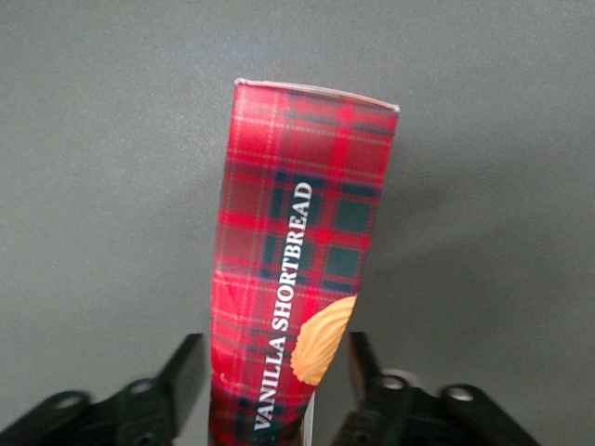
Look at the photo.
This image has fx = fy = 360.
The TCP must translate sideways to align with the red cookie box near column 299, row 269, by 1.2 cm to the right.
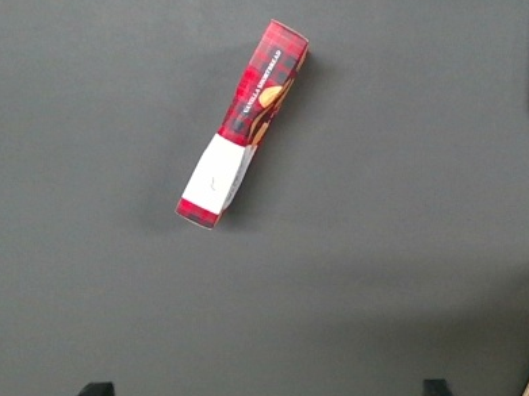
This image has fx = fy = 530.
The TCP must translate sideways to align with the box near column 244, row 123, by 4.4 cm to the left.
